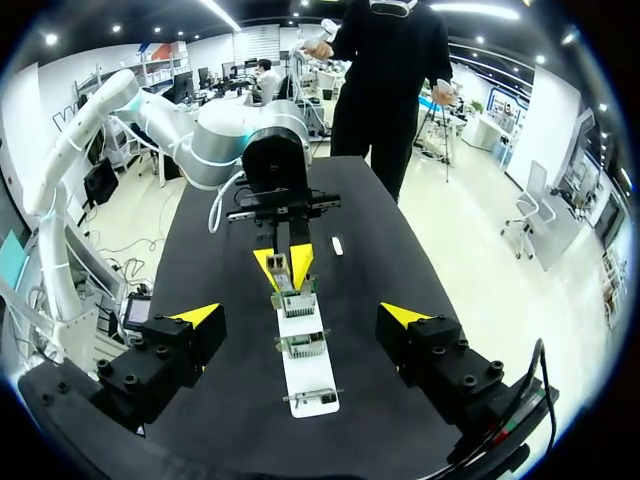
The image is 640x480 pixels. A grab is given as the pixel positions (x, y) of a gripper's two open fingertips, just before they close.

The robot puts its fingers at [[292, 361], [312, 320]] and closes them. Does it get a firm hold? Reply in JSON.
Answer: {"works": true}

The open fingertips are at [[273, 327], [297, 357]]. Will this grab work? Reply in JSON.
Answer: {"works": false, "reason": "slips"}

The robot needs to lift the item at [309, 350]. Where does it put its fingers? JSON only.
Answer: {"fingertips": [[268, 338], [335, 341]]}

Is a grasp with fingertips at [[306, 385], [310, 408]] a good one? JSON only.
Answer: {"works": true}

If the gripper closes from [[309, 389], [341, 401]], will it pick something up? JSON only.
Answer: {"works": false, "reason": "finger_hits_object"}

